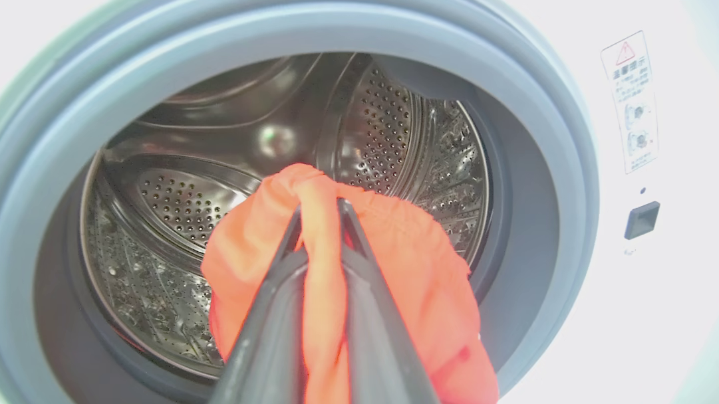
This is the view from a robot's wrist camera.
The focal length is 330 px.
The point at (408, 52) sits 13.0 cm from the camera.
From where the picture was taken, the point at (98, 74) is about 10.4 cm away.
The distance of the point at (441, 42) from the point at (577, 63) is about 7.1 cm.
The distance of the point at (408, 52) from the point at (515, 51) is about 4.6 cm.
